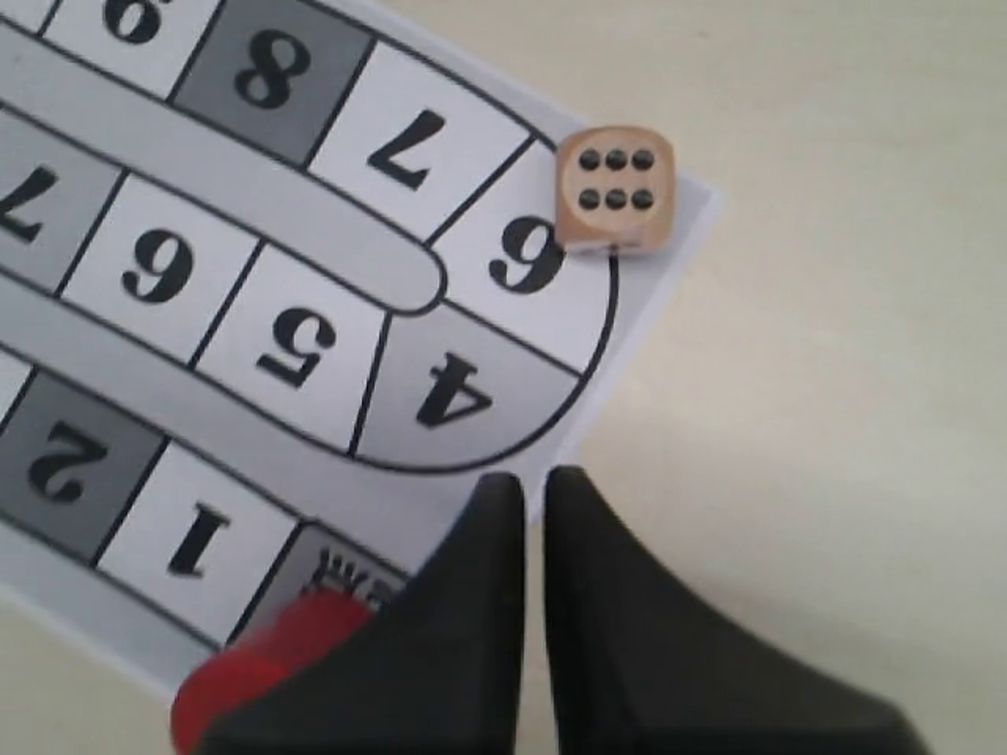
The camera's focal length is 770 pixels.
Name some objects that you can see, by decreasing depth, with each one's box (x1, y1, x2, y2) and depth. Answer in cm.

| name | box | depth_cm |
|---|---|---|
| red game piece | [170, 590, 373, 755] | 20.4 |
| wooden die | [555, 126, 675, 253] | 19.0 |

